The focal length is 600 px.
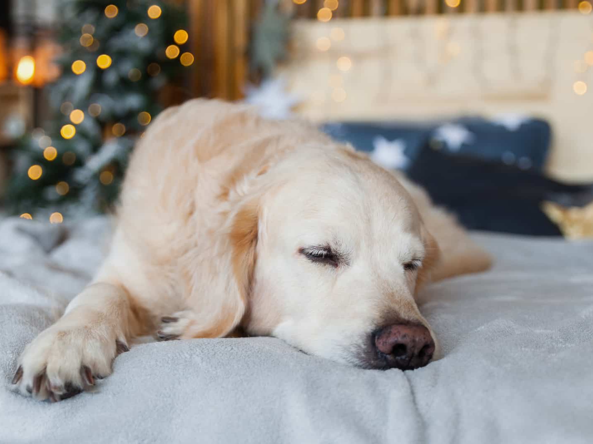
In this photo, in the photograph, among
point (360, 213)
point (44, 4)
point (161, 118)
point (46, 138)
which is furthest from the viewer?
point (44, 4)

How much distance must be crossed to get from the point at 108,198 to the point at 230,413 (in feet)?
10.9

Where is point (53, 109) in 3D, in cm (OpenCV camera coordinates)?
(-212, -98, 524)

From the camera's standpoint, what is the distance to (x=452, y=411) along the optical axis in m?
0.90

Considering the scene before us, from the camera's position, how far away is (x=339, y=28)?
4.56m

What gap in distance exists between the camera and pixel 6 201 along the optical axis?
162 inches

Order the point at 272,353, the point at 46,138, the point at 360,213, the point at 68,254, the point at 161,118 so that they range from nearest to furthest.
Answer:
the point at 272,353, the point at 360,213, the point at 161,118, the point at 68,254, the point at 46,138

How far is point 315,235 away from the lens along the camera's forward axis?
1.29 meters

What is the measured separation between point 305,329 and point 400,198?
376 mm

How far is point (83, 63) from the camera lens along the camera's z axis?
4046 millimetres

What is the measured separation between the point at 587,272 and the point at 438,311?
894 millimetres

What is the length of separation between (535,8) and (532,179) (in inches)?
71.0

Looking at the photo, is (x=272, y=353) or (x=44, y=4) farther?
(x=44, y=4)

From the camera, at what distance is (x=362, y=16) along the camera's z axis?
4.60 meters

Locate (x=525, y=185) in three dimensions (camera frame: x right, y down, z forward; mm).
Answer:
(1186, -191, 3119)

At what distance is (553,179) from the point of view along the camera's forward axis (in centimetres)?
322

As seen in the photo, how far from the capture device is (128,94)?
13.4ft

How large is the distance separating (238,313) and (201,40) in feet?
13.0

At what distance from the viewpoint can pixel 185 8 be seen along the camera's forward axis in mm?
4642

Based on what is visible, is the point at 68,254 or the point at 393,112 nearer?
the point at 68,254

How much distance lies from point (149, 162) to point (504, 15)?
3.52 metres

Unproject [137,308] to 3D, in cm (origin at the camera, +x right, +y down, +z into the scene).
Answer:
(-40, 22, 153)
